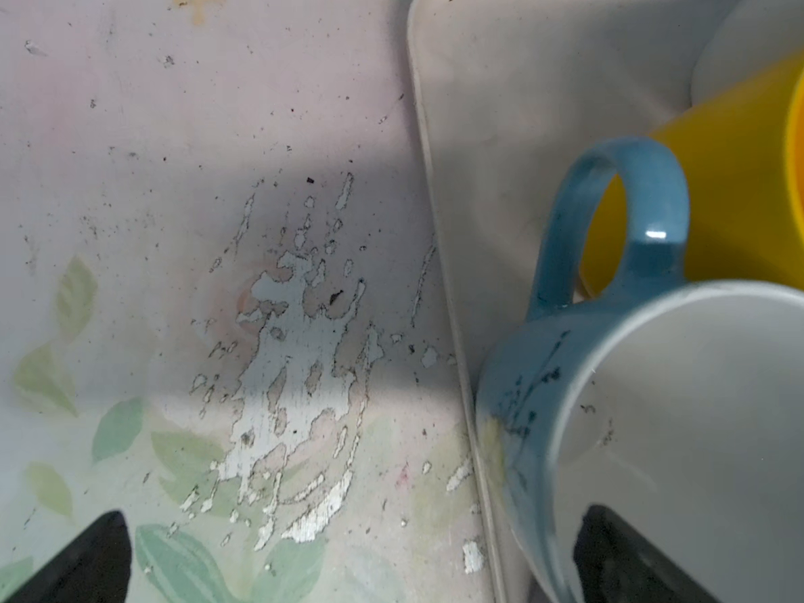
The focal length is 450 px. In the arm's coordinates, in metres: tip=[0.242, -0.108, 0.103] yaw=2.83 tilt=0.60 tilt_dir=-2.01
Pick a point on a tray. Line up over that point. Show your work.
Tray: at (554, 40)
Spot straight below the gripper: (326, 422)
Offset right in the image ≈ 0.106 m
Offset up in the image ≈ 0.161 m
Image right, in the arm's axes = (cos(yaw), sin(yaw)) = (cos(2.83), sin(2.83)) = (-0.952, 0.307)
Image up, in the arm's axes = (-sin(yaw), cos(yaw)) = (-0.307, -0.952)
Move = offset right × image right + offset up × image up = 0.106 × (-0.952, 0.307) + 0.161 × (-0.307, -0.952) = (-0.150, -0.121) m
Target = tip + move = (0.242, -0.108) + (-0.150, -0.121) = (0.092, -0.229) m
Length of the move = √((-0.150)² + (-0.121)²) = 0.193 m
Already lined up (within 0.02 m)? 0.193 ≥ 0.02, so no
